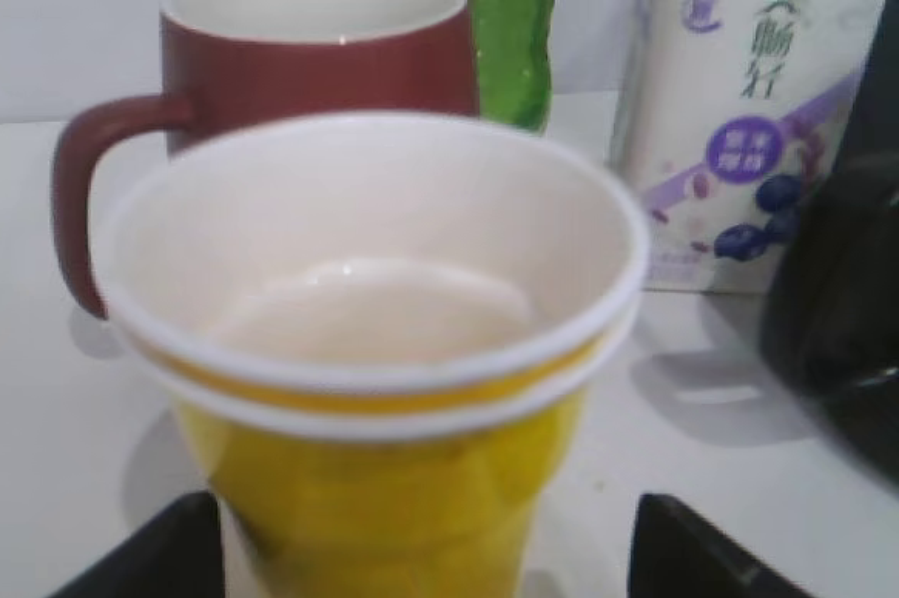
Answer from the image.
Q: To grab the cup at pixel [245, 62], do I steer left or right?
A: left
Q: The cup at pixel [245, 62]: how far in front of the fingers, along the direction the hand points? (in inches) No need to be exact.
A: 3 in
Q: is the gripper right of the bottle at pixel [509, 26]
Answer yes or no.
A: no
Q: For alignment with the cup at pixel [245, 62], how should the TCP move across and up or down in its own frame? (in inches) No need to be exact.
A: left 2 in, then up 3 in
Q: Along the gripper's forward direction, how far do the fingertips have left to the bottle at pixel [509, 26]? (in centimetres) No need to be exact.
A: 18 cm
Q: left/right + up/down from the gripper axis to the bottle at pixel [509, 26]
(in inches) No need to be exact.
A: right 1 in, then up 3 in
